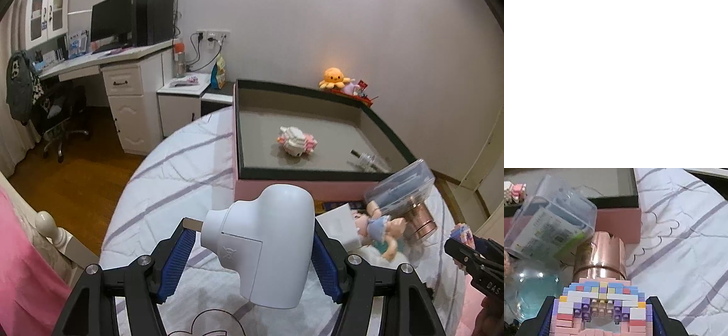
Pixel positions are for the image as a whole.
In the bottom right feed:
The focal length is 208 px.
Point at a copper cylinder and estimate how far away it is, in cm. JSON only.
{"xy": [601, 258], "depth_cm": 16.6}
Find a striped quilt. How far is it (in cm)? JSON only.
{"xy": [698, 255], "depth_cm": 20.1}
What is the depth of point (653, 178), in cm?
30.8
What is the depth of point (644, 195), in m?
0.28
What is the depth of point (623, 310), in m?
0.10
